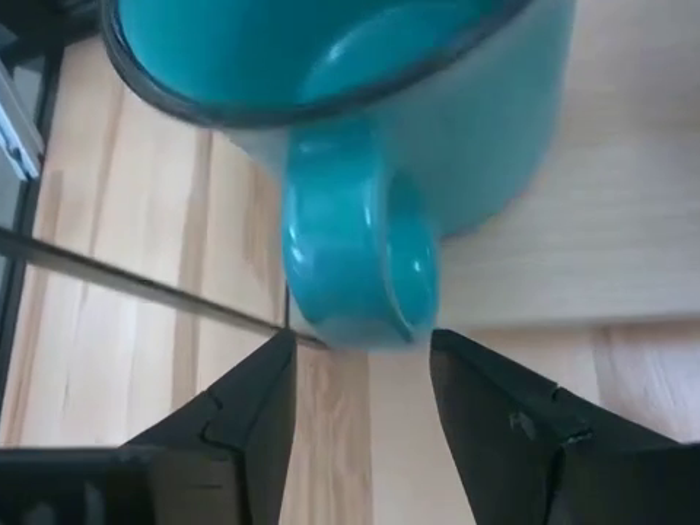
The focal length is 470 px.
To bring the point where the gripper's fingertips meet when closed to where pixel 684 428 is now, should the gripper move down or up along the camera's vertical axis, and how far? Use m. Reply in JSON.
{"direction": "down", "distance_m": 0.037}

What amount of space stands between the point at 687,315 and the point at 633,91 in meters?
0.072

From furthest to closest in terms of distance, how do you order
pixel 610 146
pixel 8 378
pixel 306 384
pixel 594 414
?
pixel 8 378 → pixel 306 384 → pixel 610 146 → pixel 594 414

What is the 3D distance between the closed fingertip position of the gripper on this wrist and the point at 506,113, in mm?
64

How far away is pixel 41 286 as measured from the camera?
0.285 meters

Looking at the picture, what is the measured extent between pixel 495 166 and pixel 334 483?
14.3cm

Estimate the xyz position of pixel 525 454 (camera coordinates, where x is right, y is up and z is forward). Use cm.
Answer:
(2.4, -2.7, 6.7)

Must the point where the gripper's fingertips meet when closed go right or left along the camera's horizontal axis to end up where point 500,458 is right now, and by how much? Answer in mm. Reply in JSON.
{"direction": "right", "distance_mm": 20}

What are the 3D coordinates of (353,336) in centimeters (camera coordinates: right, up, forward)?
(0.1, -1.7, 11.2)

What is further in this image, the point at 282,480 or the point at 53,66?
the point at 53,66

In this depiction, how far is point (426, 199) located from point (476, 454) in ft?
0.223

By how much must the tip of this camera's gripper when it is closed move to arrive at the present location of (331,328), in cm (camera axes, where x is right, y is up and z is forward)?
(-0.7, 0.4, 0.1)

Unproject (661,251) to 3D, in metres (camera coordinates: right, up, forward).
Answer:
(0.089, 0.003, 0.142)

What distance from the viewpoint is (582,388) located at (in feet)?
0.587

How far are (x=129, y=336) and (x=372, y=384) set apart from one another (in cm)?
14.1

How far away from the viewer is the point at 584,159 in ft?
0.510

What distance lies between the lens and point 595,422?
0.065 meters

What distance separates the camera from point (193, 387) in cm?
23.1

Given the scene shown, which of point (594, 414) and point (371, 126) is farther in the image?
point (371, 126)

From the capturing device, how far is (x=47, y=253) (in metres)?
0.080

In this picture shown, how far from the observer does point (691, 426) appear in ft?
0.545

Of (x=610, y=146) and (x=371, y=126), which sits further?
(x=610, y=146)

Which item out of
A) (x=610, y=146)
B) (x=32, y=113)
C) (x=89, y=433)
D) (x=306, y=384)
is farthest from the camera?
(x=32, y=113)

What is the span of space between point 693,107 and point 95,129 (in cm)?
32.1

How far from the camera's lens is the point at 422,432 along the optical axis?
19.2 cm

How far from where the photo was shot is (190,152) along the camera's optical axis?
274 mm

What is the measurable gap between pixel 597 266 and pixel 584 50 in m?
0.075
